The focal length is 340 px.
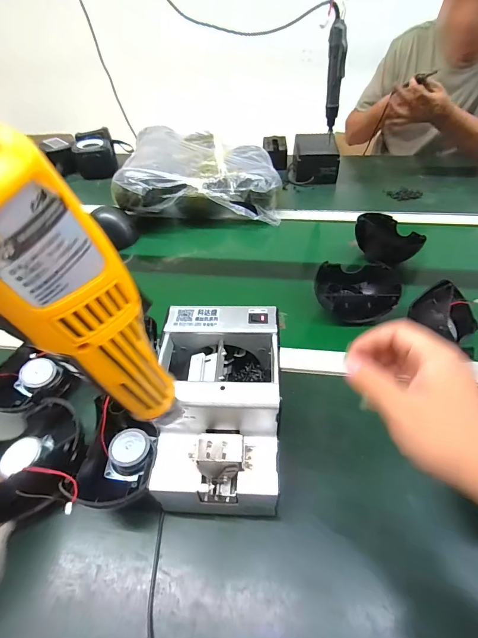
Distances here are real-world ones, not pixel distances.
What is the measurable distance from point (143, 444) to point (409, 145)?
119.0 centimetres

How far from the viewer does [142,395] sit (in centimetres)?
19.2

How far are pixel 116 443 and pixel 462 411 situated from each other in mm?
333

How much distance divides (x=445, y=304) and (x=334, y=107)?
613mm

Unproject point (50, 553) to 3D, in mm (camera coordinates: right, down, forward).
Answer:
(-201, 250, 363)

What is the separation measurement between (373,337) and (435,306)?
27.0cm

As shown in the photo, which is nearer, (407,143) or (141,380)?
(141,380)

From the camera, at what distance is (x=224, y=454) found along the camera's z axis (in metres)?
0.313

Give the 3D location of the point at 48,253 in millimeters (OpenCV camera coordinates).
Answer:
(-56, -19, 100)

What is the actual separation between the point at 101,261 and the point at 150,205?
0.714 m

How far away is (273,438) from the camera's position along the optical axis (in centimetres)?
34.6

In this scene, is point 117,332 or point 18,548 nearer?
point 117,332

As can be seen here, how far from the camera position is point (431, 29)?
0.947 metres

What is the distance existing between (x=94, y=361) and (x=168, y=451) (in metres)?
0.232

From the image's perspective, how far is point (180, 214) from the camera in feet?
2.744

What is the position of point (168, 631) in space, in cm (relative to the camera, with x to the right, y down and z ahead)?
(-6.3, 28.2, 30.8)

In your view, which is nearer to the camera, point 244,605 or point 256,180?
point 244,605

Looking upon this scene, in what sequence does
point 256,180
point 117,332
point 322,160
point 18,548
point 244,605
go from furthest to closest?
1. point 322,160
2. point 256,180
3. point 18,548
4. point 244,605
5. point 117,332

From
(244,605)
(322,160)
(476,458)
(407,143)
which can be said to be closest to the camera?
(476,458)

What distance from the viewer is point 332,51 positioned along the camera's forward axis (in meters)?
0.764

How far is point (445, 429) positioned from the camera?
8.98 inches

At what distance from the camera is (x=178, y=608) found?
32.0cm

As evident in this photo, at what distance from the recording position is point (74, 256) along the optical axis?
10.9 cm
